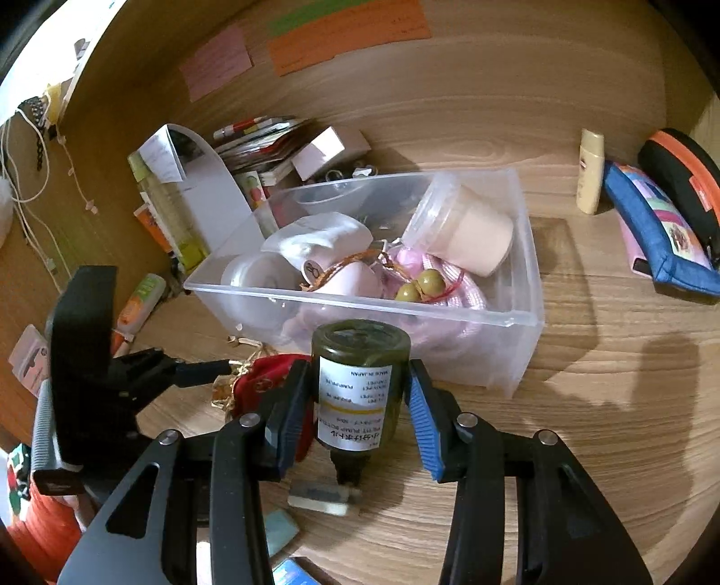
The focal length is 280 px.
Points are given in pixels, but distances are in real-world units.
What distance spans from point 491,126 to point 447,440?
0.33 m

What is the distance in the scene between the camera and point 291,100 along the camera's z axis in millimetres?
302

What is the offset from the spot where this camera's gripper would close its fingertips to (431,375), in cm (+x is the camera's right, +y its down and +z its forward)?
(4.7, 1.2, 4.0)

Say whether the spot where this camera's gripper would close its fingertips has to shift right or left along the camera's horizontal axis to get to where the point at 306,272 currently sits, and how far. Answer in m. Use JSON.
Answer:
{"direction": "left", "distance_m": 0.033}

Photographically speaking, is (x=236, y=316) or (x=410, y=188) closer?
(x=236, y=316)

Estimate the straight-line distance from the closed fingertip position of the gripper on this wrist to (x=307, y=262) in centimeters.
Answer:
9.1

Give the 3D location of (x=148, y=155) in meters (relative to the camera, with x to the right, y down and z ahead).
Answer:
(-0.268, -0.186, 0.249)

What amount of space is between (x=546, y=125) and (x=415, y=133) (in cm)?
16.7

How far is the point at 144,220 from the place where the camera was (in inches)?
13.84

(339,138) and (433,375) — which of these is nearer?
(433,375)

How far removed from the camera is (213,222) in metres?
0.35

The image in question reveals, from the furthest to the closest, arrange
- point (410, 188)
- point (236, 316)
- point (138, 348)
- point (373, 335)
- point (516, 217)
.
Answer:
point (138, 348) > point (410, 188) > point (236, 316) > point (516, 217) > point (373, 335)

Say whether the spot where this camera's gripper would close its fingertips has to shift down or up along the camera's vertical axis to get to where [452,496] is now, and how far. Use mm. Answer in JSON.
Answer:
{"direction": "down", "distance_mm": 69}

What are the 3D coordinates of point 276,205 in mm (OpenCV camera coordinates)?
(-91, -109, 301)

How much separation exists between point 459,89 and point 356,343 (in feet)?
1.02

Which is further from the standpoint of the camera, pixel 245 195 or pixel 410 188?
pixel 245 195

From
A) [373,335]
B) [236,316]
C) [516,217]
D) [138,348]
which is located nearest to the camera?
[373,335]

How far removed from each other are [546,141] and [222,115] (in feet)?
1.53

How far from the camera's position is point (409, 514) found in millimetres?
115

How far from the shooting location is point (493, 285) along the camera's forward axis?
0.19m

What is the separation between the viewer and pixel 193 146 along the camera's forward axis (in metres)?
0.24

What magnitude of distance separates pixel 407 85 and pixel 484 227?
22.0 cm

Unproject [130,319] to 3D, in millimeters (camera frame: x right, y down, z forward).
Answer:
(-335, 30, 315)

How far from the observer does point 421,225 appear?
176 mm

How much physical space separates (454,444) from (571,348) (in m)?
0.15

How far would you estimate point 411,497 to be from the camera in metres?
0.12

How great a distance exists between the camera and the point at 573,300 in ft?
0.57
